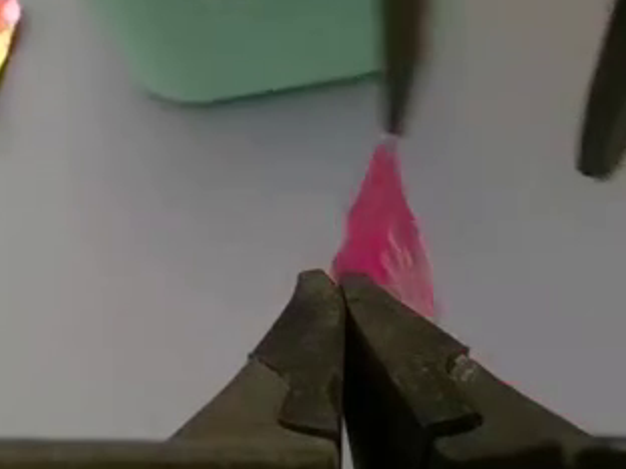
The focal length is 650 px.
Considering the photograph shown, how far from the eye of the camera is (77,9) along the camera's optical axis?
0.349m

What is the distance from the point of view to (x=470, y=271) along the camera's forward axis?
26.5 centimetres

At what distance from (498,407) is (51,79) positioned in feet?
1.046

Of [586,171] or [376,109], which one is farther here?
[376,109]

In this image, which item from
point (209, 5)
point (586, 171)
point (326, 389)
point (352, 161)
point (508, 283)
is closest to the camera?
point (326, 389)

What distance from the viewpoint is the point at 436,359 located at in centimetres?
7.5

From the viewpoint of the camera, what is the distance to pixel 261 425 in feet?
0.198

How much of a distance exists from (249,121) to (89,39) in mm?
109

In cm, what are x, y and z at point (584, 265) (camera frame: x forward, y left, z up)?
(26.3, -10.7, -1.2)

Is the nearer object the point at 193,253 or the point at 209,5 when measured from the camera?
the point at 209,5

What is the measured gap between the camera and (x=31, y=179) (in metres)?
0.299

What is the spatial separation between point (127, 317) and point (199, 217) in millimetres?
53

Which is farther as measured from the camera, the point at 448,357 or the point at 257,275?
the point at 257,275

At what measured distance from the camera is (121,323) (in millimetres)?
263

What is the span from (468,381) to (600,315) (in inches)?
8.09

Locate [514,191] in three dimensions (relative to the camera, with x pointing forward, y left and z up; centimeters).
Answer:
(28.0, -8.5, 1.9)

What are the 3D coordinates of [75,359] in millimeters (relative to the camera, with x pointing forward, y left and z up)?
(257, 95, -50)

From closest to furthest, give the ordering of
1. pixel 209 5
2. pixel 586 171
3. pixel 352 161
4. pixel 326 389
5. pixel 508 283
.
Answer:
pixel 326 389
pixel 586 171
pixel 209 5
pixel 508 283
pixel 352 161

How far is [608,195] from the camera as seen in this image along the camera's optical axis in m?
0.277

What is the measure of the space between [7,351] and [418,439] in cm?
23.9

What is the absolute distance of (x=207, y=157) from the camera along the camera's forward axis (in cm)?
29.8

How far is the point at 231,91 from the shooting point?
0.298m
